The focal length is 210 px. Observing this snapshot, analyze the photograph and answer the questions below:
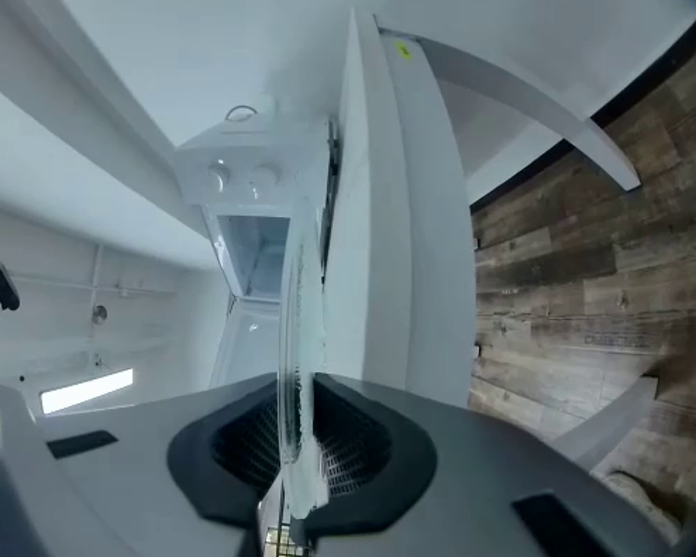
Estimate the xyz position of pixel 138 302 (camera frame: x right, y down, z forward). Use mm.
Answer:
(-2958, 378, 2173)

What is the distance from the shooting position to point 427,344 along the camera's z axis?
122mm

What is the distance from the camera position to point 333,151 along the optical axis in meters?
0.278

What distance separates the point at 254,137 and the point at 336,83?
0.294 metres

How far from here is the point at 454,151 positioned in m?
0.136

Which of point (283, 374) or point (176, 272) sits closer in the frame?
point (283, 374)

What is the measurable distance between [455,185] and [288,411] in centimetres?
17.2

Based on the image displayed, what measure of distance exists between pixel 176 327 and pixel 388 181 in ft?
13.306

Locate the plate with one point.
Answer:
(289, 333)

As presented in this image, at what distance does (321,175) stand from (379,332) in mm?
252

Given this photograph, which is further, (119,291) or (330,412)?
(119,291)

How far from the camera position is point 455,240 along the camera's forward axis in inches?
5.24

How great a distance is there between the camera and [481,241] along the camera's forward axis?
3.139 ft

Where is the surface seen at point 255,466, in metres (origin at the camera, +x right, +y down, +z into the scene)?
(-0.036, 0.081, 0.069)

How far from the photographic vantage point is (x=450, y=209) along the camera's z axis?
0.453 feet

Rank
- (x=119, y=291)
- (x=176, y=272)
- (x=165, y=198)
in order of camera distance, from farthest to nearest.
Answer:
(x=176, y=272), (x=119, y=291), (x=165, y=198)

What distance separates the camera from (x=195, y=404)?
0.062 m

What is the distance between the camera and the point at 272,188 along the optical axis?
284 millimetres
